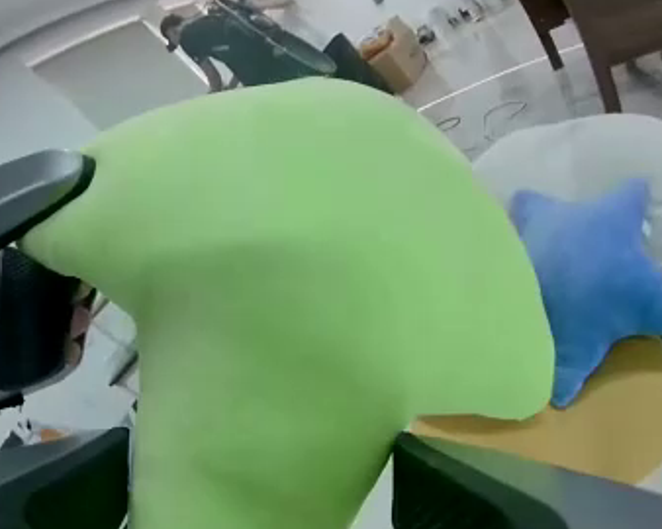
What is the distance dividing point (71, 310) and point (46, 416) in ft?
6.332

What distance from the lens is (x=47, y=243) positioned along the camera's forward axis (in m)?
0.095

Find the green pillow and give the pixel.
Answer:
[310, 273]

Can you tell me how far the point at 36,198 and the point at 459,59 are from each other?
3321 millimetres

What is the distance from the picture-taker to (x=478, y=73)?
194.0 cm

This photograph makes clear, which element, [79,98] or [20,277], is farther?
[79,98]

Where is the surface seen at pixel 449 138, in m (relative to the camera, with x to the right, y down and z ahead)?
(0.634, -0.657, 1.531)

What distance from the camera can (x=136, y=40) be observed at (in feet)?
7.309

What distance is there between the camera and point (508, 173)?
1.943 feet

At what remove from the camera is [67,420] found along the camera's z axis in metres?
1.149

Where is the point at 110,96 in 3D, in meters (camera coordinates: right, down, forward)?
(-1.759, -1.497, 1.909)

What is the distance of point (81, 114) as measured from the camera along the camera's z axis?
160.6 centimetres

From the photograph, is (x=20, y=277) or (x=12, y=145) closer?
(x=20, y=277)

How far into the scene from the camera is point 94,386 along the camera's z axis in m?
1.327

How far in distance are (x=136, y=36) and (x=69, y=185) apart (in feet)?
11.966

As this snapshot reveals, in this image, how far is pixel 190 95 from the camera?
255.9cm

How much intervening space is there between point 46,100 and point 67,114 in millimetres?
213

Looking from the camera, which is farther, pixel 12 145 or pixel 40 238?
pixel 12 145
